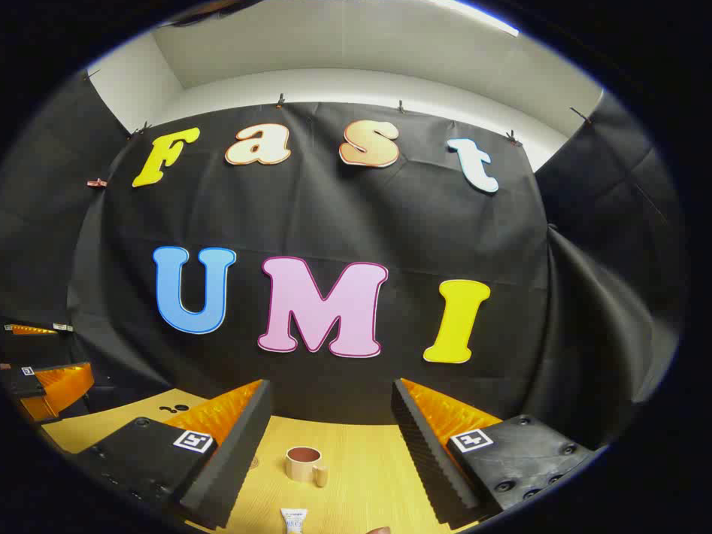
In camera coordinates, the spot at (154, 231) has a depth of 612 millimetres.
From the viewpoint of this photo, the spot at (262, 283) is 675 millimetres away.
As the crow flies, the spot at (505, 389) to the spot at (154, 231) is 1416 millimetres.
